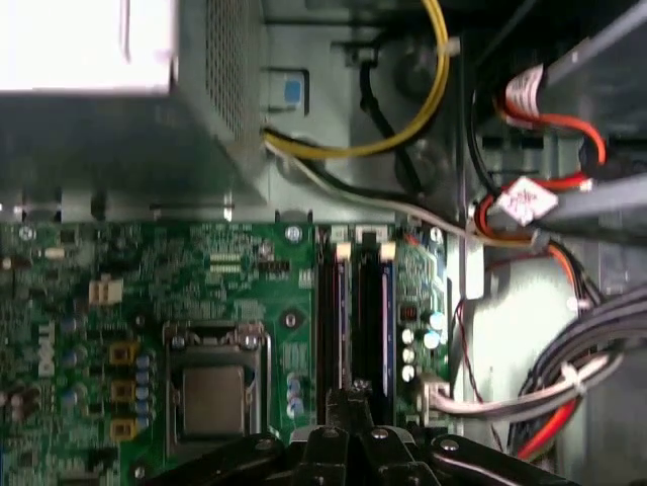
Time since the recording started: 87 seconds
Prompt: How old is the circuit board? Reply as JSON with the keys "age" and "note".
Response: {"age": null, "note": "The age of the circuit board can't be told from the photo."}

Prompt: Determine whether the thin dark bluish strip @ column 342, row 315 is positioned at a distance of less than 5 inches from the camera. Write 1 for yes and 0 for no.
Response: 0

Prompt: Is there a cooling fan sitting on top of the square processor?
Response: No, the top of the processor is uncovered.

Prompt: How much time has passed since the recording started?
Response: 87 seconds have passed since the recording started.

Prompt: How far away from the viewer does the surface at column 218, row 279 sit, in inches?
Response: 7.9 inches.

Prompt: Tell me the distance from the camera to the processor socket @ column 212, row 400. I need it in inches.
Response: 7.6 inches.

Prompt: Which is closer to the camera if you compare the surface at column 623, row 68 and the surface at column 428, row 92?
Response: The surface at column 623, row 68.

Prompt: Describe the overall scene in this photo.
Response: The photo looks into an open computer case with a green circuit board at the lower left and a metal box above it. Bundles of cables run along the right side, and a yellow cable curves near the top. Dark gripper parts are visible at the bottom edge.

